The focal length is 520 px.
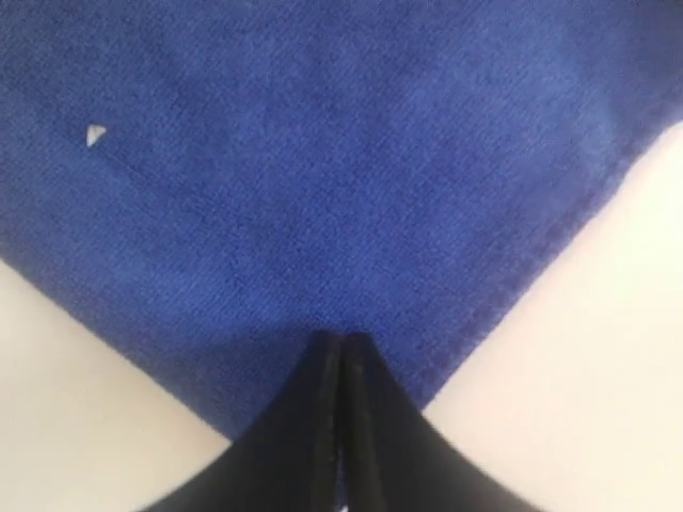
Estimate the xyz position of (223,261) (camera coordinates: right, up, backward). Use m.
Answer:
(-0.028, -0.006, -0.126)

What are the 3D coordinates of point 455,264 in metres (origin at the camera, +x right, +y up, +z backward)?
(0.027, -0.007, -0.125)

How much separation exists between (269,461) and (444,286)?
2.71 inches

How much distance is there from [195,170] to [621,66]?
0.100 m

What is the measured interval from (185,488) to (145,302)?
73mm

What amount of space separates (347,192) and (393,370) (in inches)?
1.76

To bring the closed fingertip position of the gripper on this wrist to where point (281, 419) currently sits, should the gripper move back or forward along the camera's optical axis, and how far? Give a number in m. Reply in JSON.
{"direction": "back", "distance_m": 0.040}

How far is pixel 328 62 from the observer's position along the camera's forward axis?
0.121 meters

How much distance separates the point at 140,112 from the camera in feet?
0.407

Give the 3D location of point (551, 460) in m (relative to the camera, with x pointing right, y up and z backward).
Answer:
(0.056, -0.060, -0.142)

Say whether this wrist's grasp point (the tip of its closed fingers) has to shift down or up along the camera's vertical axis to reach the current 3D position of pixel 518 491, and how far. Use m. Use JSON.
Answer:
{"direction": "down", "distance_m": 0.037}

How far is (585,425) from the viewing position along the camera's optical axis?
0.461ft

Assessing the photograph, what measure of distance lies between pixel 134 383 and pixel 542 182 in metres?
0.117

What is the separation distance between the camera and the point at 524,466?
143 mm

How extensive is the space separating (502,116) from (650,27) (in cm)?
3.8

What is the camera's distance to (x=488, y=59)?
0.119 metres

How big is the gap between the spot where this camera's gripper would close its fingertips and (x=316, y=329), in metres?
0.013

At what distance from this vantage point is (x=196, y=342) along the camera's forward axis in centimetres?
12.9

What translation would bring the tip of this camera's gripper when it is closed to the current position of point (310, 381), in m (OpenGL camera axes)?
(-0.005, 0.006, 0.028)

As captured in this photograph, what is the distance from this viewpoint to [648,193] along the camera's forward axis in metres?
0.131

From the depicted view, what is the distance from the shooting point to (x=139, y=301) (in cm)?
12.7

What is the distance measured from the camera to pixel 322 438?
76mm
